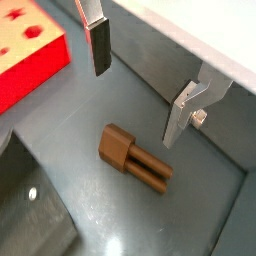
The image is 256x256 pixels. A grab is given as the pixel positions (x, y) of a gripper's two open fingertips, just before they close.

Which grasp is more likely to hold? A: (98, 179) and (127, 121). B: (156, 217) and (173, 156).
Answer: A

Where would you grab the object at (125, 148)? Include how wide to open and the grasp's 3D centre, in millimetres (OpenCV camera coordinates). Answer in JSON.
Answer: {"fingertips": [[114, 188], [141, 131]], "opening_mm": 79, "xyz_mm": [5, 32, 228]}

